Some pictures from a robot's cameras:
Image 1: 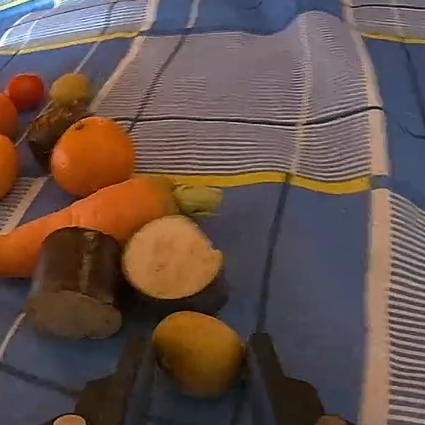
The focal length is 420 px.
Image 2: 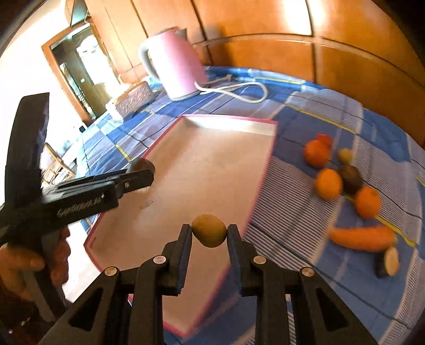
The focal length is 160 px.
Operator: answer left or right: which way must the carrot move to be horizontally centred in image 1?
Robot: right
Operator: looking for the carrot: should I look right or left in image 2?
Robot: right
